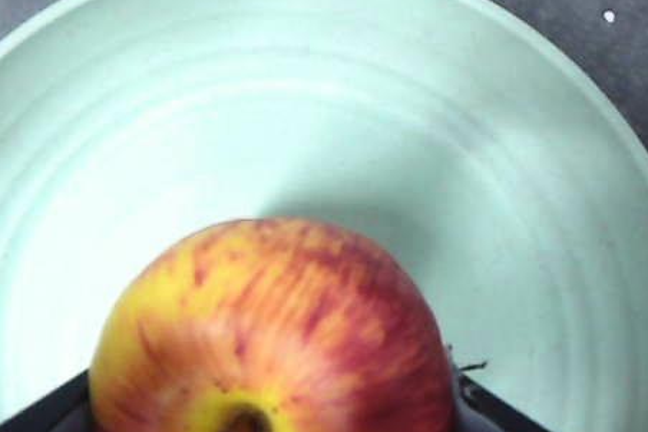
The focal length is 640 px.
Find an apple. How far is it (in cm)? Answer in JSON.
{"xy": [271, 386], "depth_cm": 10.1}
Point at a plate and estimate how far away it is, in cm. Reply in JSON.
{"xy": [204, 88], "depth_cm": 17.4}
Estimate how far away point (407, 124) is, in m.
0.170
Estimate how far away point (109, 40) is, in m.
0.163
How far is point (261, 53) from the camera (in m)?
0.169
